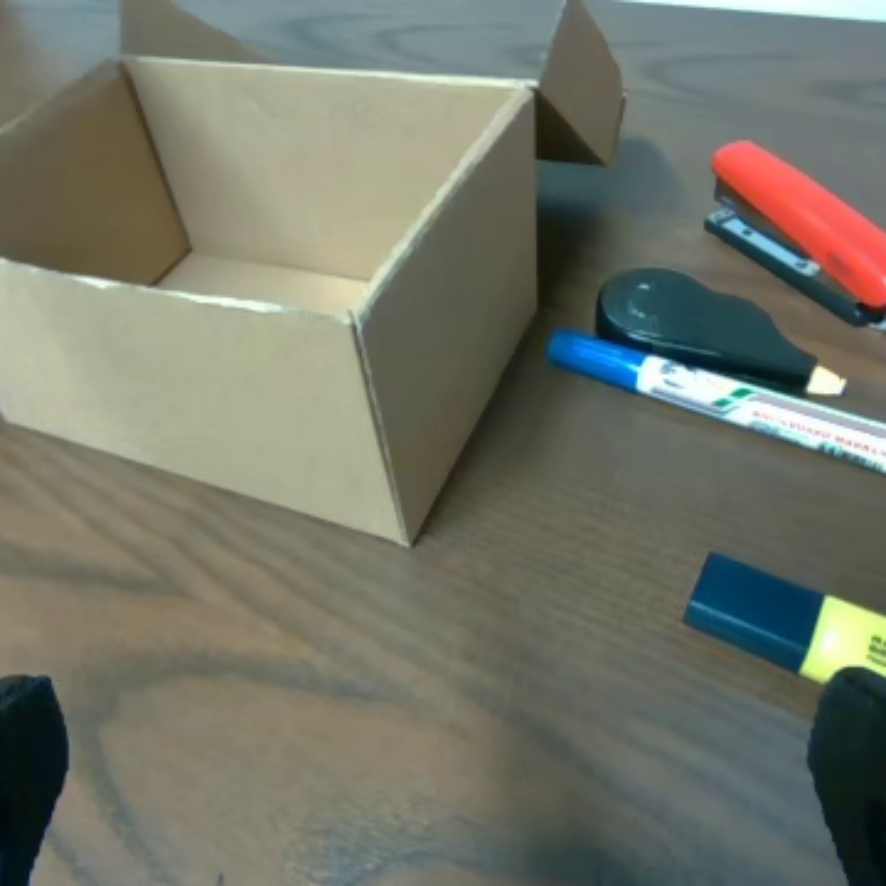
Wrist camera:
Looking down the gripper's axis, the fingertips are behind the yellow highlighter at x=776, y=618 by 10.9 cm.
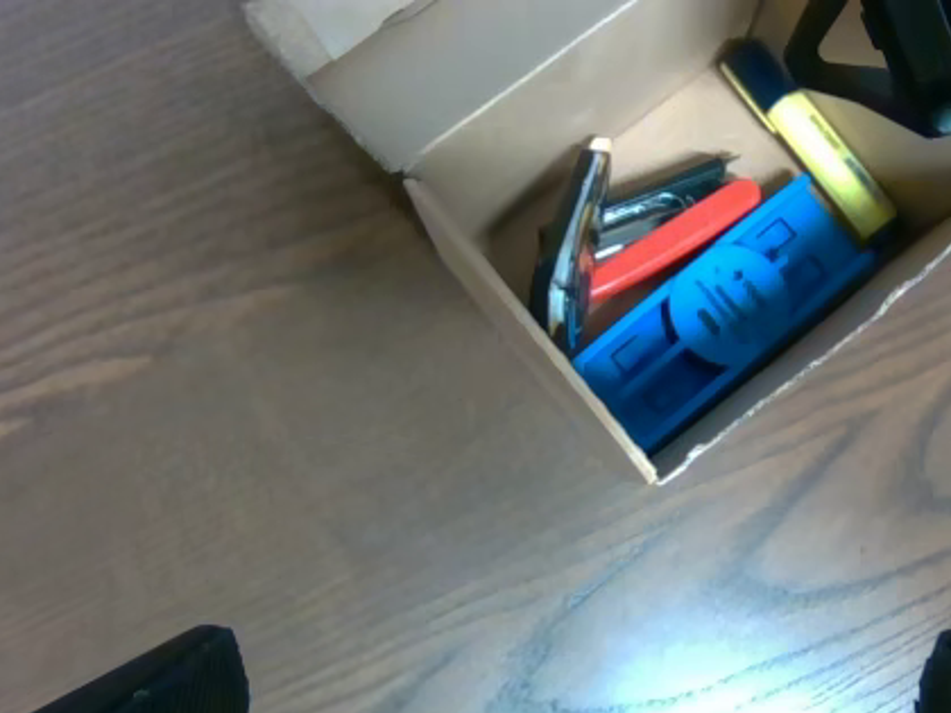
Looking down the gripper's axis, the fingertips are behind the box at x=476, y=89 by 20.7 cm.
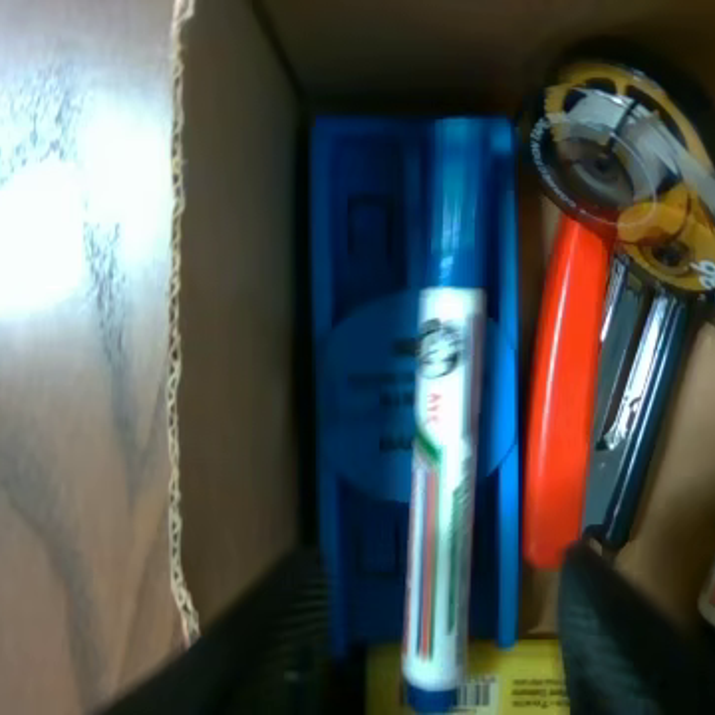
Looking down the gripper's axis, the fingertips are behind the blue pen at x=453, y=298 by 6.7 cm.
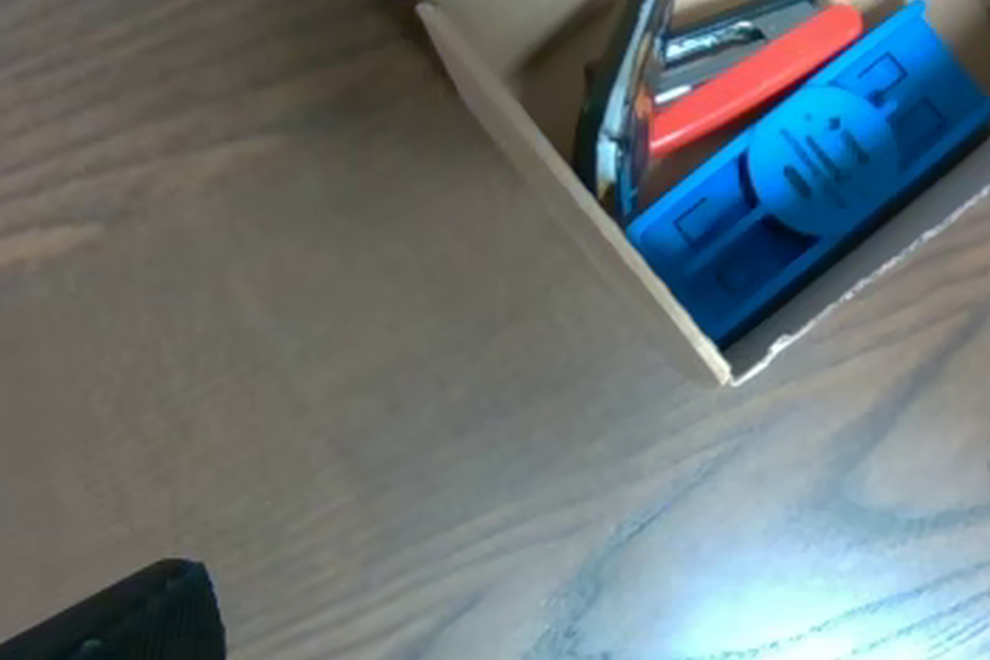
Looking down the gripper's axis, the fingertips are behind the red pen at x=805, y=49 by 26.6 cm.
